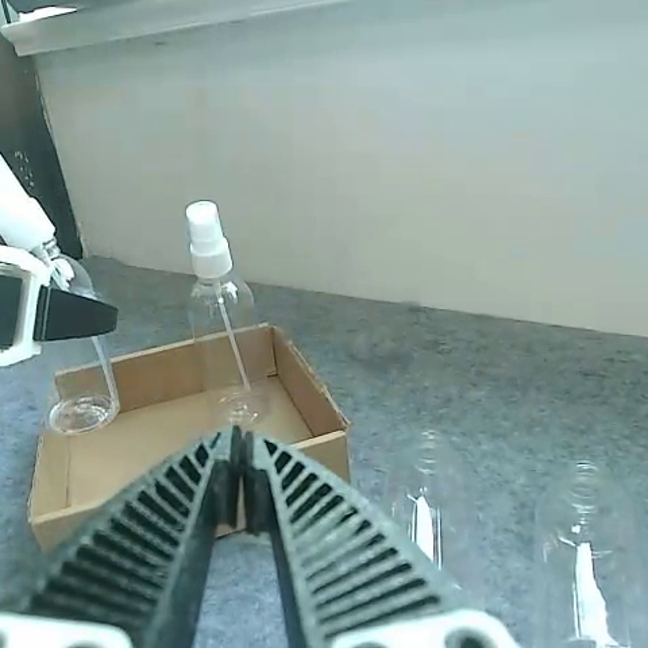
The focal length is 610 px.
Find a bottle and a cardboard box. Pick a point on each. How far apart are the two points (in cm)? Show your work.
Bottle: pixel (222, 311), depth ≈ 36.0 cm
Cardboard box: pixel (84, 469), depth ≈ 36.9 cm
Difference in the image plane ≈ 12.7 cm
Depth difference = 36.9 − 36.0 = 0.9 cm
Straight-line distance = √(difference in the image plane² + depth difference²) = √(12.7² + 0.9²) = 12.7 cm
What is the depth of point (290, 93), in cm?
48.8
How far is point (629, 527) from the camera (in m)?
0.28
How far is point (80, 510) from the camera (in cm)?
27.4
